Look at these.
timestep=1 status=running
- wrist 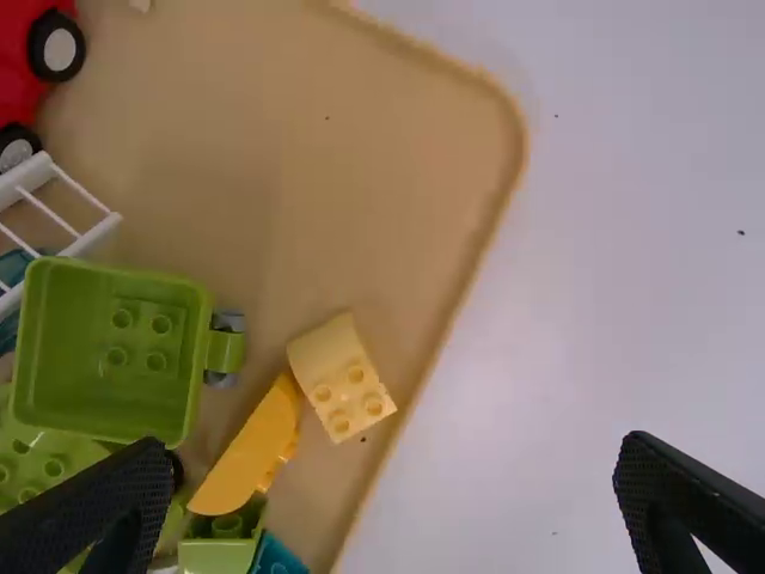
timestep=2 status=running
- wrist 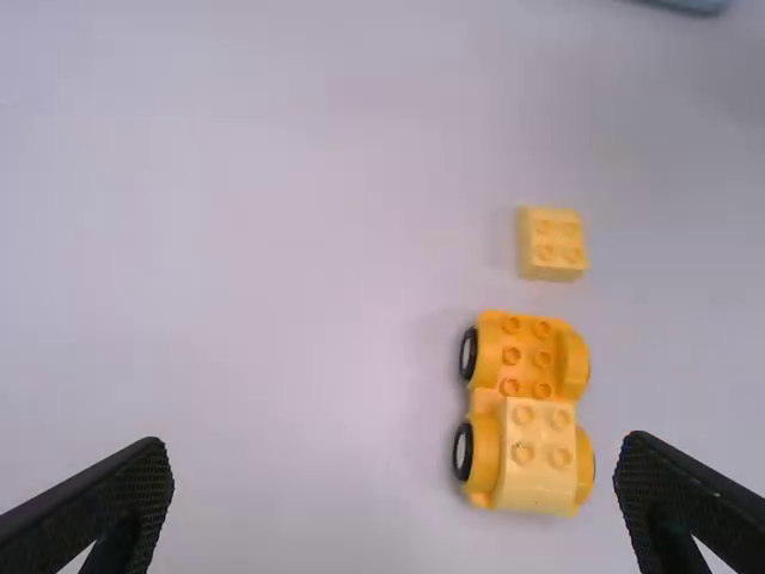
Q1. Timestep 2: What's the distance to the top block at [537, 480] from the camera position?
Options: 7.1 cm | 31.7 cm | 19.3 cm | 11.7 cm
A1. 19.3 cm

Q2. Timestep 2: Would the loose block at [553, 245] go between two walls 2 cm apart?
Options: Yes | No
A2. No

